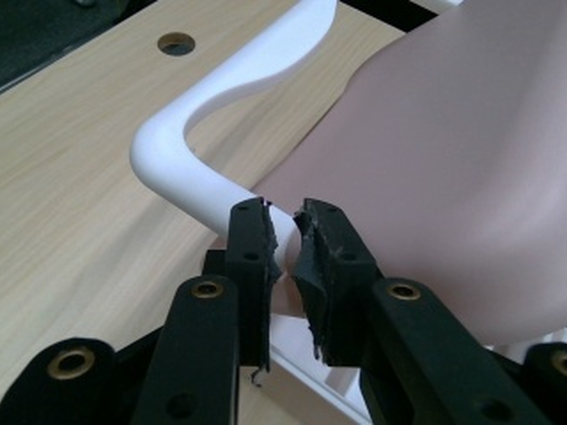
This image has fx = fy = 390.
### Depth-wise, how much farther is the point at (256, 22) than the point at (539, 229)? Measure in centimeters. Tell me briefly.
Approximately 43.1 cm.

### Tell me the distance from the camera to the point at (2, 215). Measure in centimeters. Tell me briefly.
Roughly 33.4 cm from the viewpoint.

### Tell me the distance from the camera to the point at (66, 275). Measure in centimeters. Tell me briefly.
Roughly 31.7 cm from the viewpoint.

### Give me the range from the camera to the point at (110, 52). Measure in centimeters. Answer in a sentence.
The point at (110, 52) sits about 46.6 cm away.

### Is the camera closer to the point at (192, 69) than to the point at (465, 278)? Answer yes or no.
no

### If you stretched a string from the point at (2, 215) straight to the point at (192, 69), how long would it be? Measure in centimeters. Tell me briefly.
Estimated: 27.1 cm.

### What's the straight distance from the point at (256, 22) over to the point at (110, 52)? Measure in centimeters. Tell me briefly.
Roughly 20.6 cm.

